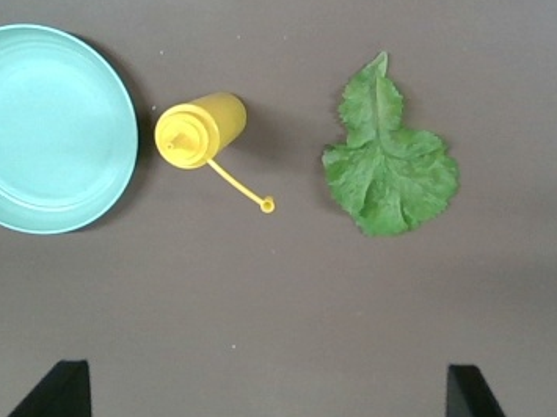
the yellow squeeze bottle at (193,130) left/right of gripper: Left
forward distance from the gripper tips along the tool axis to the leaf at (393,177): 409mm
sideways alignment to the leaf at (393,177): Right 88mm
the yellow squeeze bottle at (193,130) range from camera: 427mm
